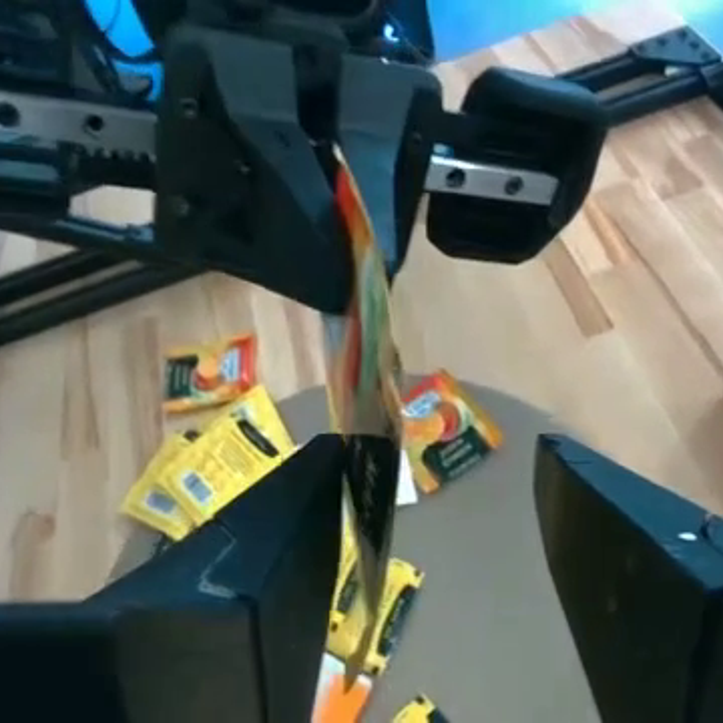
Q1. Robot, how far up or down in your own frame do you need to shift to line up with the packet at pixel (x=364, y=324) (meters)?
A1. 0.023m up

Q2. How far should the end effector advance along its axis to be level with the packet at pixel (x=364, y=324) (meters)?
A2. approx. 0.009m

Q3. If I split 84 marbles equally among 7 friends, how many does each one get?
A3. Each friend gets 12 marbles.

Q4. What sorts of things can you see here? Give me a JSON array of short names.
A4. ["black robot grippers", "yellow packets", "orange and green packets", "grey round surface", "wooden tabletop"]

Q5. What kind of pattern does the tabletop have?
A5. It has a wood-grain pattern made of strips in lighter and darker brown.

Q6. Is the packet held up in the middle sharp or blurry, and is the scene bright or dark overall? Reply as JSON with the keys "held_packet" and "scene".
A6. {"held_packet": "blurry", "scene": "bright"}

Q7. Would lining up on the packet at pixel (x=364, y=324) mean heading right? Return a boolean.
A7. false

